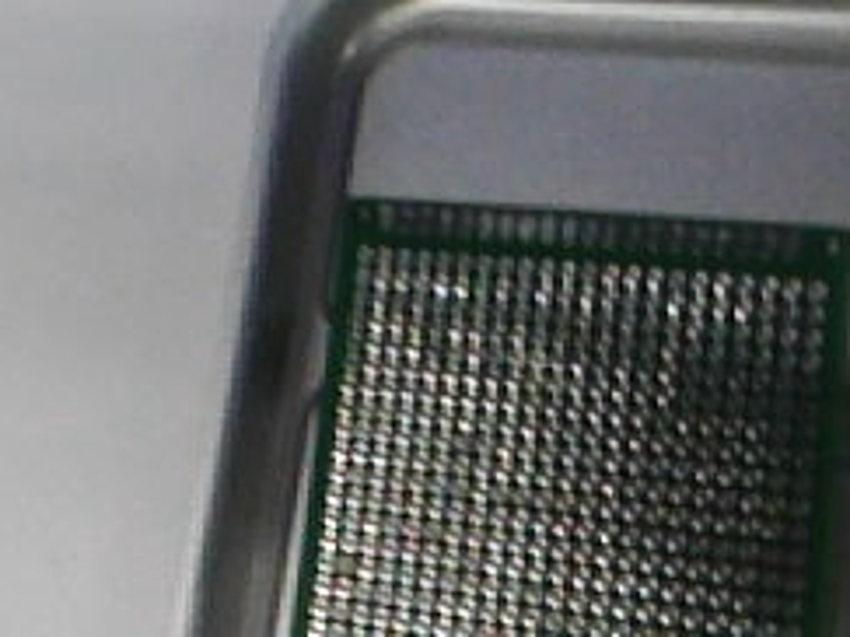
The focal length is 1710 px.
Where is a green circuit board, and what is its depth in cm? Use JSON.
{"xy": [564, 575], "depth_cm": 18.2}
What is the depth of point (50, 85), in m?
0.224
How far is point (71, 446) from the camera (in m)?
0.212
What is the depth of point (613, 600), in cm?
18.0
